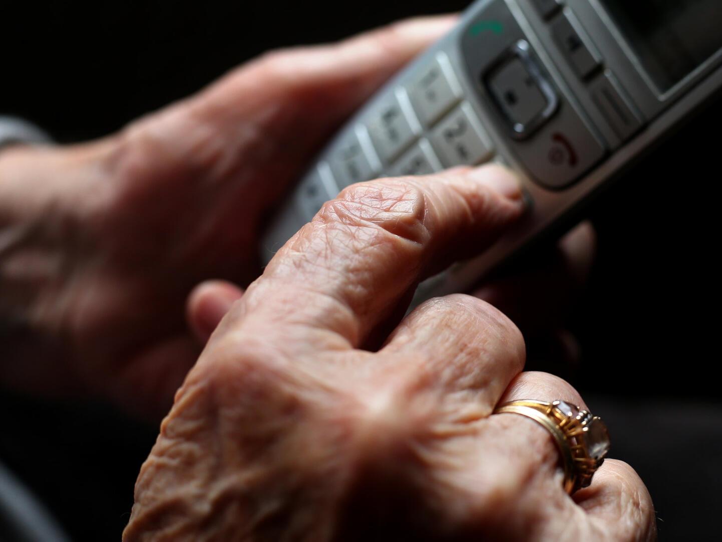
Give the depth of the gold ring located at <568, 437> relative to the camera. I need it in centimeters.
About 16.4cm.
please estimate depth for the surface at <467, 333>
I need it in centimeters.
About 16.8cm.
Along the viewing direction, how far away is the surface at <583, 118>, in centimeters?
About 21.1cm.
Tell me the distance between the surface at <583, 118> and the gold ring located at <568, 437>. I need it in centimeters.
About 8.2cm.
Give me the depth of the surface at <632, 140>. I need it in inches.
About 8.1in.
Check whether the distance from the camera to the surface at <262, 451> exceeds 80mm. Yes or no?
Yes.
